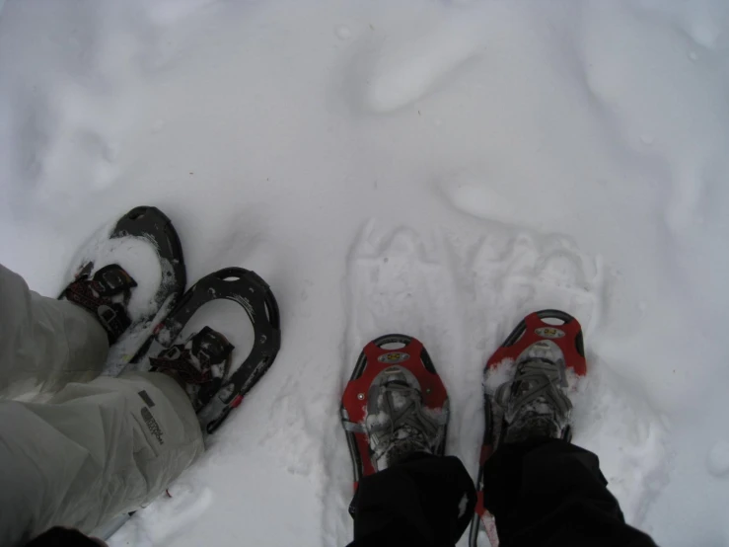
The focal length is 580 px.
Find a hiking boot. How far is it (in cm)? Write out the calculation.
Pixel: (537, 396)
Edges: (530, 439), (545, 340)
Apparent size = √((545 − 530)² + (439 − 340)²) = 100 px
Actual size ≈ 18.2 cm
Depth = focal length × actual size ÷ apparent size = 580 × 18.2 ÷ 100 = 105.6 cm
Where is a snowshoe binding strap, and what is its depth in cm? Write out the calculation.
Pixel: (197, 364)
Edges: (153, 370), (234, 347)
Apparent size = √((234 − 153)² + (370 − 347)²) = 84 px
Actual size ≈ 16.0 cm
Depth = focal length × actual size ÷ apparent size = 580 × 16.0 ÷ 84 = 110.5 cm
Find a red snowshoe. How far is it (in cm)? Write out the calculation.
Pixel: (394, 370)
Edges: (354, 487), (419, 341)
Apparent size = √((419 − 354)² + (487 − 341)²) = 160 px
Actual size ≈ 29.9 cm
Depth = focal length × actual size ÷ apparent size = 580 × 29.9 ÷ 160 = 108.4 cm
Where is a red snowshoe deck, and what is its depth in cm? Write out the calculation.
Pixel: (512, 351)
Edges: (469, 543), (555, 310)
Apparent size = √((555 − 469)² + (543 − 310)²) = 248 px
Actual size ≈ 46.0 cm
Depth = focal length × actual size ÷ apparent size = 580 × 46.0 ÷ 248 = 107.6 cm
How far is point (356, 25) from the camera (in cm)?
115.5
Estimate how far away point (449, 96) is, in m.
1.140
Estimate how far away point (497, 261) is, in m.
1.101
